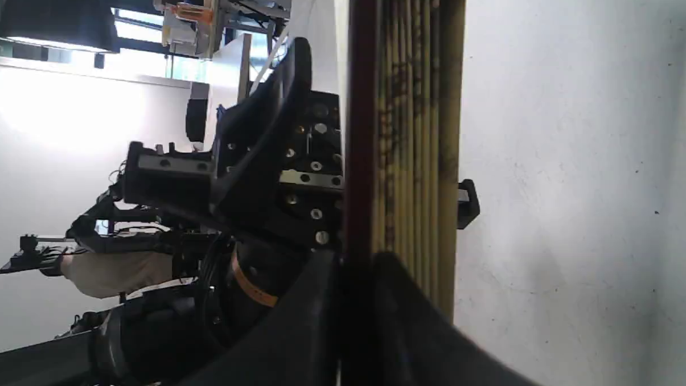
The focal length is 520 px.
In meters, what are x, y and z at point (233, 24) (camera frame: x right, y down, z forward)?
(-0.739, -1.135, 3.444)

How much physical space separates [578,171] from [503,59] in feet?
0.306

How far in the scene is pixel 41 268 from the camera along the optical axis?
191.9 cm

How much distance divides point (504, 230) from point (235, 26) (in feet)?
11.300

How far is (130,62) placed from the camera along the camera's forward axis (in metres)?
4.229

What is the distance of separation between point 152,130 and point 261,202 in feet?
12.864

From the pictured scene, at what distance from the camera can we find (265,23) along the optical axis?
3.445 meters

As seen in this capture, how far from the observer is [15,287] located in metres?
3.462

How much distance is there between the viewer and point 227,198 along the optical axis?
0.206m

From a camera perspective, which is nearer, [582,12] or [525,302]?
[582,12]

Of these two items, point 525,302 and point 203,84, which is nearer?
point 525,302

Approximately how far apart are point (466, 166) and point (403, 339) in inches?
10.85

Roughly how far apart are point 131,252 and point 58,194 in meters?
2.048

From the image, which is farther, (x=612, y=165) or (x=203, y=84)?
(x=203, y=84)

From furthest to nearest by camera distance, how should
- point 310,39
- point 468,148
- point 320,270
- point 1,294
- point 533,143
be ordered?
point 1,294, point 310,39, point 468,148, point 533,143, point 320,270

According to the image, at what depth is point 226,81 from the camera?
207.2 centimetres

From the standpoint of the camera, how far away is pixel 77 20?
11.524 ft

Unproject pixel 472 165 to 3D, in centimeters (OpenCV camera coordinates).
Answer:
(8.4, -1.8, 33.5)

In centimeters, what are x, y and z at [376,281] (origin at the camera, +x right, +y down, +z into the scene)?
(0.6, 1.7, 9.9)

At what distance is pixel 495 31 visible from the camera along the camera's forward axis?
0.318m

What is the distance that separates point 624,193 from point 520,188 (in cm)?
7.0

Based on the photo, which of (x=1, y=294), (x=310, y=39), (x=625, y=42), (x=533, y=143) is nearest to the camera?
(x=625, y=42)

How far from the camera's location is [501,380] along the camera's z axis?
6.6 centimetres
